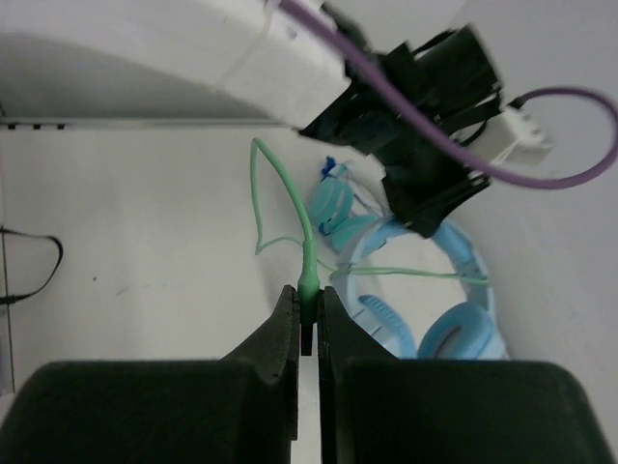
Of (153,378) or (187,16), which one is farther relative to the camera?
(187,16)

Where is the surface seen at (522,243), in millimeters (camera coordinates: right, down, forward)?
(383, 16, 690)

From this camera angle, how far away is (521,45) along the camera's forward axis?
0.646 meters

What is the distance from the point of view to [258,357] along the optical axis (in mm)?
79

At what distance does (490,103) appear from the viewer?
0.303 metres

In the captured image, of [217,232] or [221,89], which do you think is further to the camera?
[217,232]

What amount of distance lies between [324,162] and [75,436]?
714mm

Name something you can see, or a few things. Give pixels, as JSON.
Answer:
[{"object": "cable", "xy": [308, 270]}]

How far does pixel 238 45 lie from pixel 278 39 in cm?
2.0

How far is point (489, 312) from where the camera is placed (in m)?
0.416

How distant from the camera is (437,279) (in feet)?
2.345

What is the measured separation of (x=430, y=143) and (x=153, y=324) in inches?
15.74

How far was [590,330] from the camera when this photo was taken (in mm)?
613

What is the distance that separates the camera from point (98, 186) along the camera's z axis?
53.6 cm

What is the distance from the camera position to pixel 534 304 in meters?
0.686

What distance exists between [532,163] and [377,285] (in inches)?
13.89

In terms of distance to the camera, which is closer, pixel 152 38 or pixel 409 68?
pixel 152 38

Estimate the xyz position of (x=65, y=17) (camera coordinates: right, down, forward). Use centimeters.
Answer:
(-8.9, -7.8, 13.5)
